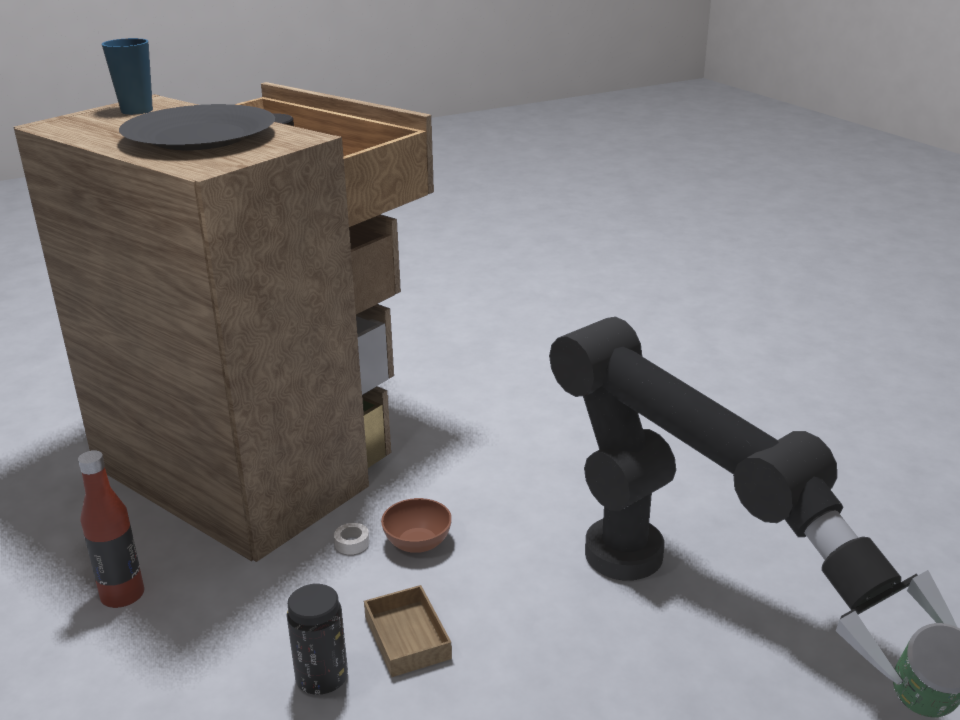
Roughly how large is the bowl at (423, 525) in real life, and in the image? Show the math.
Physical size ≈ 10.2 cm
Edges: (382, 525), (450, 525)
Apparent size = 450 - 382 = 68 px
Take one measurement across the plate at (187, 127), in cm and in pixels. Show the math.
Physical size ≈ 20.1 cm
Edges: (119, 132), (273, 122)
Apparent size = √((273 - 119)² + (132 - 122)²) = 154 px
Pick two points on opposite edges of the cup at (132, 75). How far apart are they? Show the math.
Physical size ≈ 5.4 cm
Edges: (111, 77), (150, 75)
Apparent size = √((150 - 111)² + (77 - 75)²) = 39 px
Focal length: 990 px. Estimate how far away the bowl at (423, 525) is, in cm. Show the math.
Distance = focal length × physical size / apparent size = 990 × 10.2 / 68 = 148.5 cm
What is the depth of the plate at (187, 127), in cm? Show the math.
Distance = focal length × physical size / apparent size = 990 × 20.1 / 154 = 129.2 cm
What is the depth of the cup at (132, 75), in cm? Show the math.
Distance = focal length × physical size / apparent size = 990 × 5.4 / 39 = 137.1 cm
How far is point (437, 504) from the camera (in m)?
1.511
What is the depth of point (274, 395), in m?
1.388
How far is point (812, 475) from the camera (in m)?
1.203
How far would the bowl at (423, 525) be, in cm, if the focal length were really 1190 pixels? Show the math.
Distance = focal length × physical size / apparent size = 1190 × 10.2 / 68 = 178.5 cm
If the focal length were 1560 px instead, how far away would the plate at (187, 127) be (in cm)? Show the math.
Distance = focal length × physical size / apparent size = 1560 × 20.1 / 154 = 203.6 cm
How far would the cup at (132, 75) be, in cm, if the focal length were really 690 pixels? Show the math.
Distance = focal length × physical size / apparent size = 690 × 5.4 / 39 = 95.5 cm
